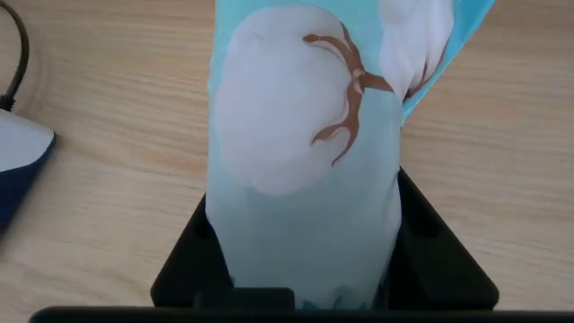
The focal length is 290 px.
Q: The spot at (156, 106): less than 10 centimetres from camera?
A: Nope.
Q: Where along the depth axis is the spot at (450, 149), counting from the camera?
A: About 20.7 centimetres.
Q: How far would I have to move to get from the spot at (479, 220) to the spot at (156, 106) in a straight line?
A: About 24.7 centimetres.
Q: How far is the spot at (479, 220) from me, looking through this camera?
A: About 19.1 centimetres.
